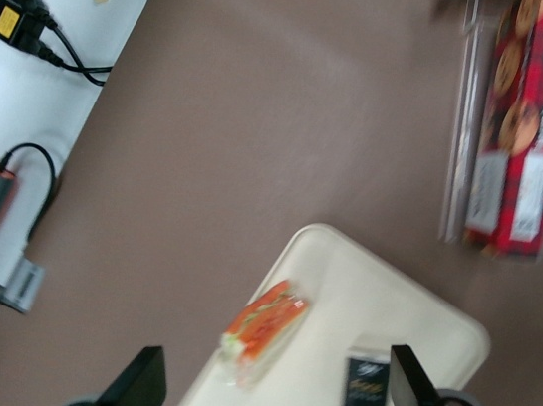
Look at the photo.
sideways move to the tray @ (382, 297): Right 4 inches.
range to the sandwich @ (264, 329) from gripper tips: 10 inches.
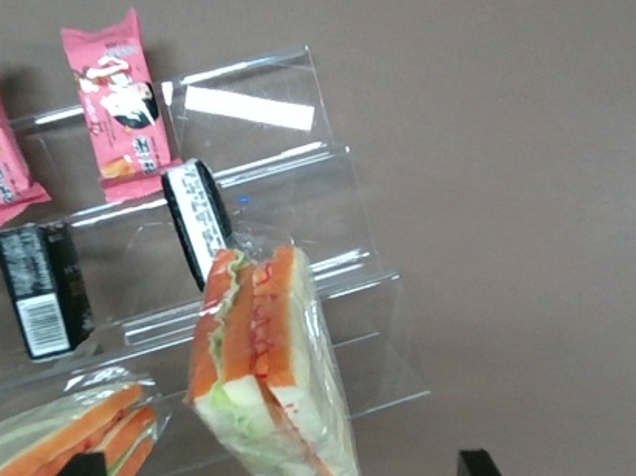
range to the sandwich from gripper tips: 3 inches.
